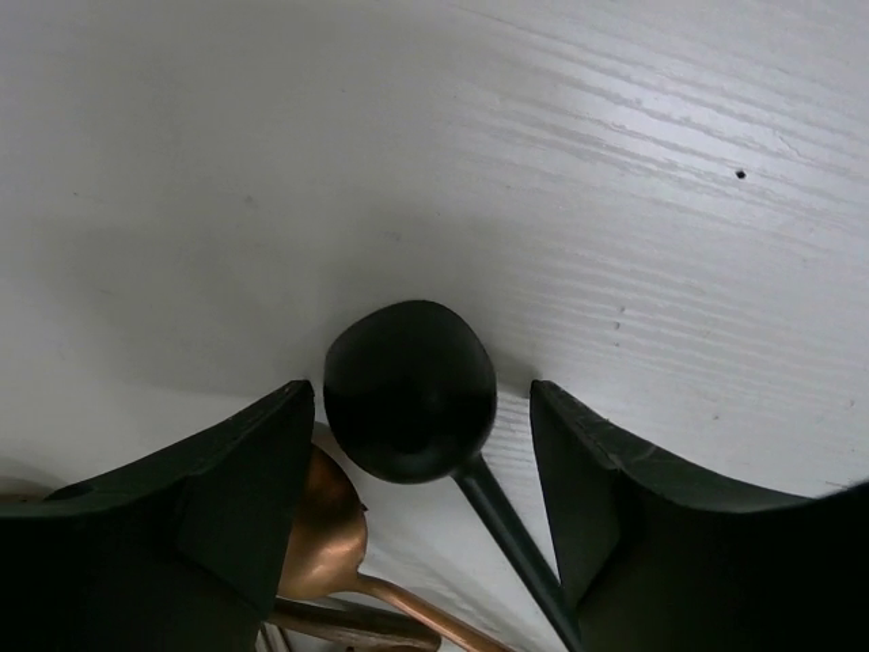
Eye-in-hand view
Prompt: Along the horizontal axis, does the gripper sit right of the copper spoon @ (x=327, y=544)?
Response: yes

Prompt: Does the distance from the fingertips to the black spoon @ (x=409, y=386), in a straight line, come to more than 60 millimeters?
Response: no

Prompt: Image-space vertical direction needed to move the black spoon @ (x=409, y=386) onto the copper spoon @ (x=327, y=544): up or down?
Response: down

